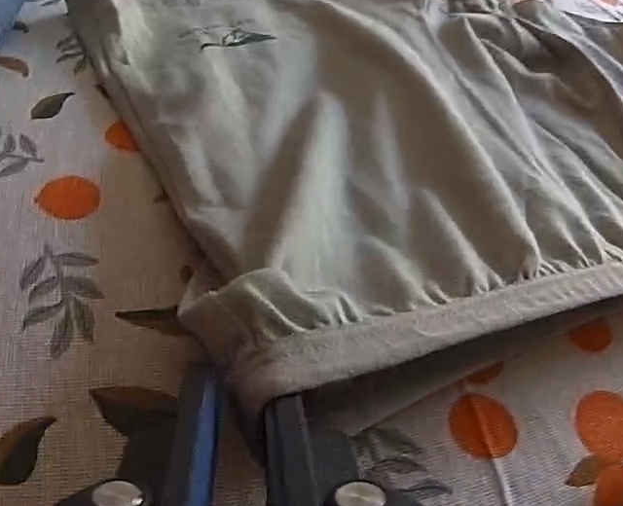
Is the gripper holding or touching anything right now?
Its jaws are at the corner of the garment's gathered band, with the fabric between or against them.
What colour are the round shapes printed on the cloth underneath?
Orange
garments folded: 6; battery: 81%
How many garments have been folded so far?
6 garments
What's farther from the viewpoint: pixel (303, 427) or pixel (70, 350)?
Pixel (70, 350).
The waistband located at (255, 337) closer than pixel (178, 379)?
Yes.
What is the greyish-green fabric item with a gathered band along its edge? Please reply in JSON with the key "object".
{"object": "garment"}
